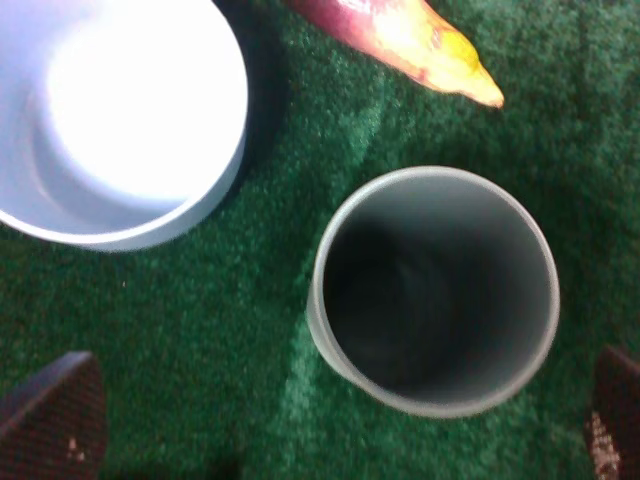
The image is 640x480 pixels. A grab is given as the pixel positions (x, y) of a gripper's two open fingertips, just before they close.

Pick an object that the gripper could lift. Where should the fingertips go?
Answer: [[366, 164], [461, 432]]

